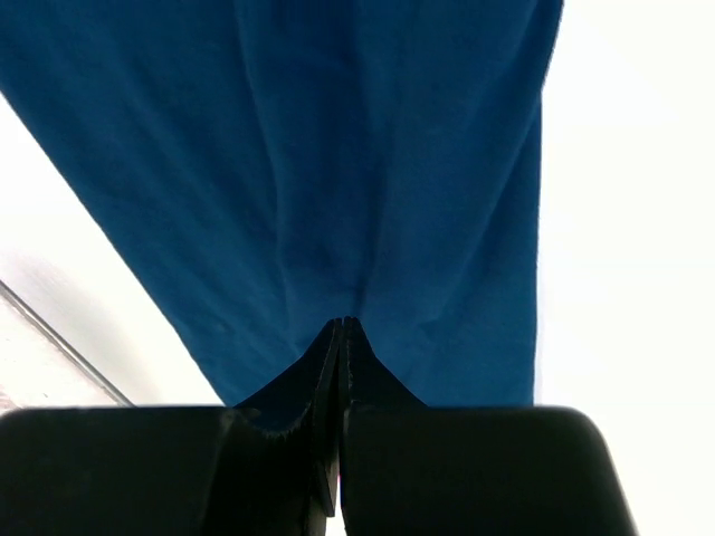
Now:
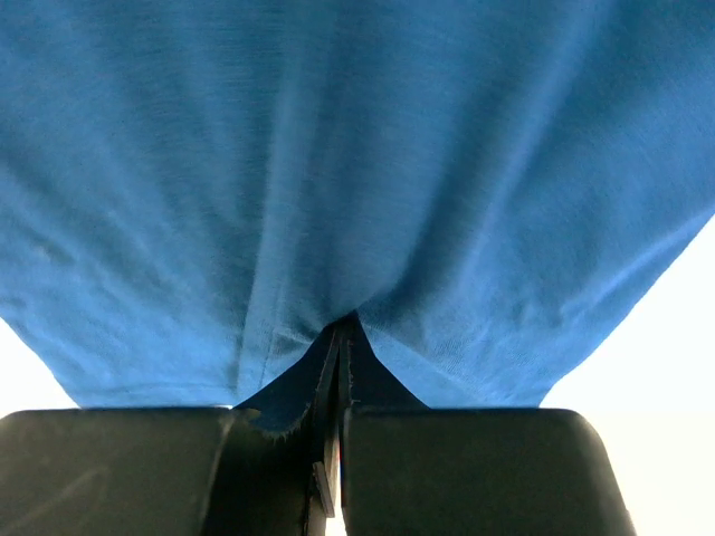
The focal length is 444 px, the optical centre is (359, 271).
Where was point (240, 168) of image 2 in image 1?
[255, 176]
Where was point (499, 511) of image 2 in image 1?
on the gripper
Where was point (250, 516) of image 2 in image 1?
on the gripper
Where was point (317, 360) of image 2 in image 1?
on the gripper
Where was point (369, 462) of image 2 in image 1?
on the gripper
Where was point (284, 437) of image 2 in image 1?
on the gripper
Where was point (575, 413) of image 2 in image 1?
on the gripper
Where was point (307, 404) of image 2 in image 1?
on the gripper
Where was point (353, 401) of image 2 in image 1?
on the gripper
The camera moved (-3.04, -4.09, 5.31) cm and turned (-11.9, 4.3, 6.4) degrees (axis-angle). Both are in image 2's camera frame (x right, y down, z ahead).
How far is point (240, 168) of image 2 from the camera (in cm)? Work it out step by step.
Match in image 1: (255, 176)
Lens distortion: small
Corrected for the turn = (255, 176) rotated by (11.9, -4.3, -6.4) degrees = (194, 86)
Disparity in y = 86 − 168 = -82 px
Pixels from centre = 86 − 271 = -185 px
Depth = (focal length × move down − pixels from centre × move ahead) ÷ disparity = (444 × (-4.09) − (-185) × 5.31) ÷ (-82) = (-1815.96 − (-982.35)) ÷ (-82) = -833.61 ÷ (-82) = 10.2 cm
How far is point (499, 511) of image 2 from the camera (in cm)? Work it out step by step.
Match in image 1: it moves with the camera, so can't triangulate
Estimated depth ≈ 2.9 cm
